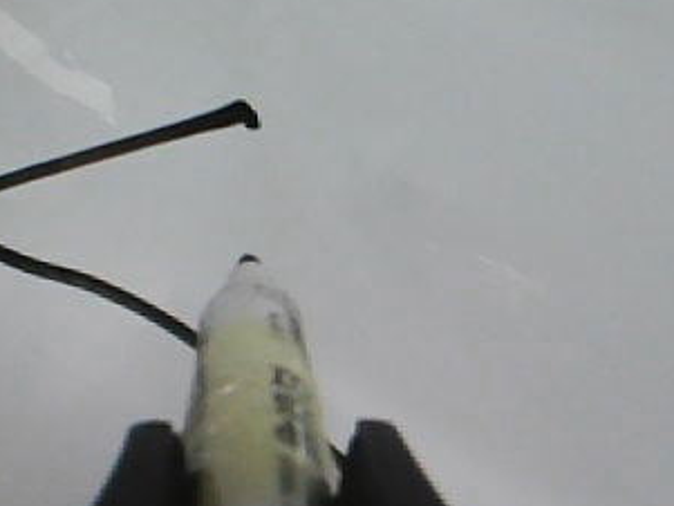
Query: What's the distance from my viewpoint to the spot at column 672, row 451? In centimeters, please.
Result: The depth is 21.6 cm.
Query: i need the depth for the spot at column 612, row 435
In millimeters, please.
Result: About 219 mm.
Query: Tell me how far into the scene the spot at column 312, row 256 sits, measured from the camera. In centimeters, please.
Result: I'd estimate 23.5 cm.
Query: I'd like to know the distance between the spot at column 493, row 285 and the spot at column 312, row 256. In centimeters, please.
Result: The distance is about 3.9 cm.
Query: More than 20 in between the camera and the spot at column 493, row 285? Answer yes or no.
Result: no
